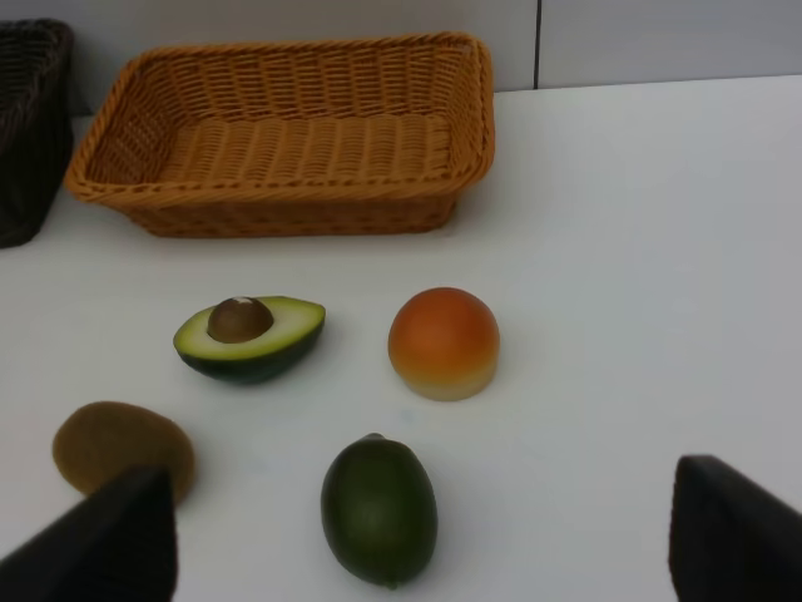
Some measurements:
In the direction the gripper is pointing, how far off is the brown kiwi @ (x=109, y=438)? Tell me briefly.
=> 24.6 centimeters forward.
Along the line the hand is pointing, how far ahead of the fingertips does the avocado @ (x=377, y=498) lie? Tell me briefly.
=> 19.2 centimeters ahead.
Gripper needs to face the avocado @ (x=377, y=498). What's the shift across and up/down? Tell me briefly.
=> Move 0.9 centimeters to the left and 14.6 centimeters down.
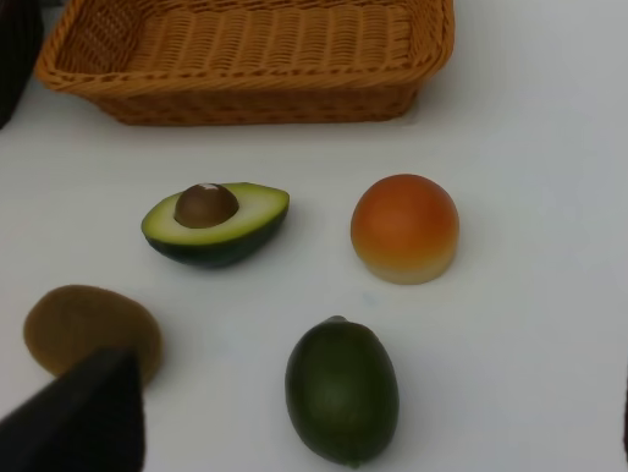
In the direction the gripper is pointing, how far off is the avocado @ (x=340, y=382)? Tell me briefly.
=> 19.1 centimeters forward.
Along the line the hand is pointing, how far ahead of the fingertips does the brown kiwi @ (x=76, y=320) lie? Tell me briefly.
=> 24.6 centimeters ahead.
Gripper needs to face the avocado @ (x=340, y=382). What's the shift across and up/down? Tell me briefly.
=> Move 0.9 centimeters to the left and 14.7 centimeters down.
